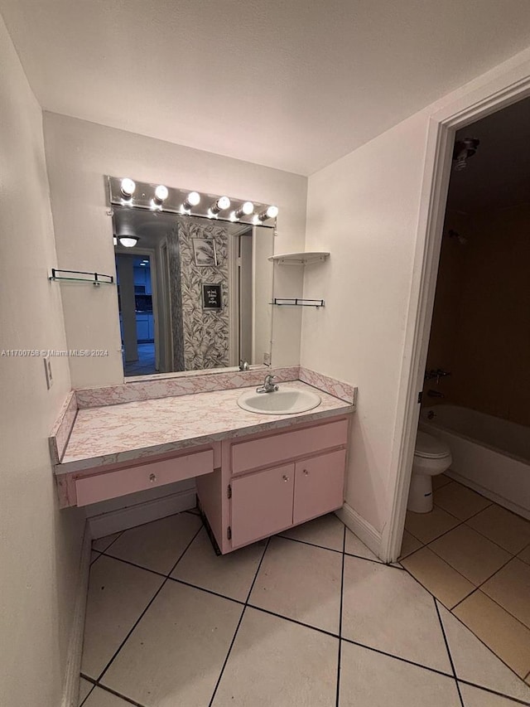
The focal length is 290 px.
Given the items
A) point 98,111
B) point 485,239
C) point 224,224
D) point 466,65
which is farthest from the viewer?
point 485,239

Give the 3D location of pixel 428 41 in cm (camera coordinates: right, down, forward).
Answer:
(53, -100, 95)

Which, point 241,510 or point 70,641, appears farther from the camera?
point 241,510

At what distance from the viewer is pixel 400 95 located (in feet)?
3.97

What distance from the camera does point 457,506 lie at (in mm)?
2100

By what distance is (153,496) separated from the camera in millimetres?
1901

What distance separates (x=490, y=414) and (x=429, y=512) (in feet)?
4.61

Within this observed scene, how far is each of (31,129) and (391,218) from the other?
1.57 m

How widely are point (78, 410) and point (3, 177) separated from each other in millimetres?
1117

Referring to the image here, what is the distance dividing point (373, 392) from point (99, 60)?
181cm

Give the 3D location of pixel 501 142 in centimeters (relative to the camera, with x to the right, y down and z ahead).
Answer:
(126, -113, 157)

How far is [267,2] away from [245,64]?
0.80ft

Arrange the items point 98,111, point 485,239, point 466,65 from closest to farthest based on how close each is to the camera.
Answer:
point 466,65
point 98,111
point 485,239

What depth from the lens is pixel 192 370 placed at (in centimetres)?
187

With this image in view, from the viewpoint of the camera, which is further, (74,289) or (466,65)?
(74,289)

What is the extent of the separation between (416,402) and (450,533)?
1054mm

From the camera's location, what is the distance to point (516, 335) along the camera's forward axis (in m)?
2.62

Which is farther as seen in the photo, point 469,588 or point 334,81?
point 469,588

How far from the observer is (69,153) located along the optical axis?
54.7 inches

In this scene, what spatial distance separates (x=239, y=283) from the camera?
1.94m

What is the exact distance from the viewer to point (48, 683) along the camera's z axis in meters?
0.83

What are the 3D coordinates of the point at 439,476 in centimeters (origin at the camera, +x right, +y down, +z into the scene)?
(146, 103, 247)

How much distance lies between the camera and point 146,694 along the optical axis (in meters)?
1.08
